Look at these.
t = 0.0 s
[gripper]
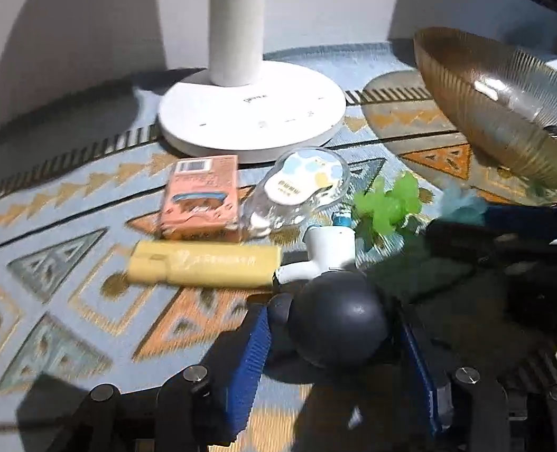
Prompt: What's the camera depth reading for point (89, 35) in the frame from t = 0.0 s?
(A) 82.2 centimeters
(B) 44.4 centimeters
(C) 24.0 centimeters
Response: (C)

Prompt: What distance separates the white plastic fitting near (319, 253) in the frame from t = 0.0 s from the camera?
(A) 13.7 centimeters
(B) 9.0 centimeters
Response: (A)

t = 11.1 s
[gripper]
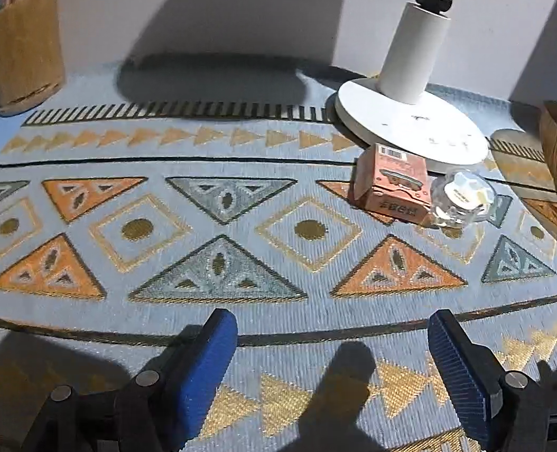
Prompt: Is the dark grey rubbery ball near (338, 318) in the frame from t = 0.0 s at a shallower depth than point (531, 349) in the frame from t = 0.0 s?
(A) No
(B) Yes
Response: (B)

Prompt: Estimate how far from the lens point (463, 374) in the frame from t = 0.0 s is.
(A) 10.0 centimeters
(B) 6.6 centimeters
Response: (B)

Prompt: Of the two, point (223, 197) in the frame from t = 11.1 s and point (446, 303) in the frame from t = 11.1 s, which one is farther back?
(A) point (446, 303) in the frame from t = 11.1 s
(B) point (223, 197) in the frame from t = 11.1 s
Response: (B)

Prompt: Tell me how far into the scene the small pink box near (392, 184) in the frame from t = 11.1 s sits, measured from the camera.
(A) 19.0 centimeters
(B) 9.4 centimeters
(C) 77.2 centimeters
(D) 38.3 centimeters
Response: (A)

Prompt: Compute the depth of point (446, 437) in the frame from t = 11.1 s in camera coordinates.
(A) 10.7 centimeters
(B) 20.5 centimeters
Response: (A)

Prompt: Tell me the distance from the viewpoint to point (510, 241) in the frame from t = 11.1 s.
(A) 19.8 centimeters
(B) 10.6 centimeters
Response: (A)

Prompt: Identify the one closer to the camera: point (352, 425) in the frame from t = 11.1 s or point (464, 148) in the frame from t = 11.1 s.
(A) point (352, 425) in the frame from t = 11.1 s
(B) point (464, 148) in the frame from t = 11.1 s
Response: (A)

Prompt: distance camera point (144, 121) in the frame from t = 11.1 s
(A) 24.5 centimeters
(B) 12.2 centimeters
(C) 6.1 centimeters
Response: (A)

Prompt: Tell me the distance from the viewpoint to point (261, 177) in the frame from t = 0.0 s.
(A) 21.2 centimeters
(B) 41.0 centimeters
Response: (A)

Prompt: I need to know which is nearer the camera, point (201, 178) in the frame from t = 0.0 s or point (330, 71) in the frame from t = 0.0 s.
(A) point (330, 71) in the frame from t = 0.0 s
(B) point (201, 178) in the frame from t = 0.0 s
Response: (B)

